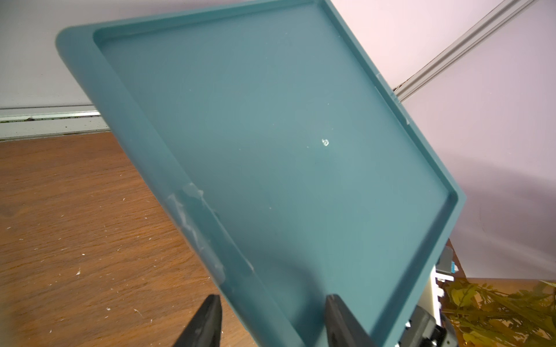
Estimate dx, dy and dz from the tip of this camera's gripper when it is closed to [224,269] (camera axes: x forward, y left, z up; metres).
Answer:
(-0.016, 0.022, 0.017)

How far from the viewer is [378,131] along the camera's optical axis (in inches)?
6.02

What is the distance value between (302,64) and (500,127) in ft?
1.790

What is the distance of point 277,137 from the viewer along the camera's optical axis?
0.115 meters

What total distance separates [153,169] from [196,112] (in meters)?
0.036

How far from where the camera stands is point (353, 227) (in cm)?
11.7

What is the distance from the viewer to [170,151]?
0.281 ft

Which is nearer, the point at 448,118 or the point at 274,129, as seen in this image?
the point at 274,129

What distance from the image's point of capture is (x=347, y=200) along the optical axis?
0.399 feet

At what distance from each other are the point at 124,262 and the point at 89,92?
0.243 meters

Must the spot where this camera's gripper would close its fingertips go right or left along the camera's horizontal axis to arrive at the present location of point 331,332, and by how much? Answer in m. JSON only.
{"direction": "right", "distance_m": 0.022}

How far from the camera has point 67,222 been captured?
0.788 ft

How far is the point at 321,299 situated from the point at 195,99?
0.114 metres

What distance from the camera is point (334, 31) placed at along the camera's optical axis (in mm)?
165

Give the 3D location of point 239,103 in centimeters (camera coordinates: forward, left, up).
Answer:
(11.1, 2.2, 4.2)

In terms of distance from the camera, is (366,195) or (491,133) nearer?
(366,195)

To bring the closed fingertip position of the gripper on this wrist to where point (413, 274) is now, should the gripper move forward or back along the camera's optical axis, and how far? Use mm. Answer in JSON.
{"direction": "forward", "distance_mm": 27}

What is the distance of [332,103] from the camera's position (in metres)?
0.141

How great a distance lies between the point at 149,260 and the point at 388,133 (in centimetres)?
31.1

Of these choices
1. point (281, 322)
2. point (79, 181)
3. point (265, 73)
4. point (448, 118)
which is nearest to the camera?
point (281, 322)

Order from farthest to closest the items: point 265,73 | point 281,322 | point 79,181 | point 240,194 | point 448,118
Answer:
point 448,118 > point 79,181 > point 265,73 > point 240,194 > point 281,322

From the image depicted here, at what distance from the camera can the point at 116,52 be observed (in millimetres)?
94

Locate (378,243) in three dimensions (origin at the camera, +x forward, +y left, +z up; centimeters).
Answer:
(12.1, -6.2, -3.5)

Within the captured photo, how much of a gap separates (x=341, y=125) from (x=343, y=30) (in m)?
0.087

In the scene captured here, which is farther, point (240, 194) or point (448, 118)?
point (448, 118)

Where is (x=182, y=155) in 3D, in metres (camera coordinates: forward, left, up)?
(0.091, 0.045, 0.012)

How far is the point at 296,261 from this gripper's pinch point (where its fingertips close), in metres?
0.016
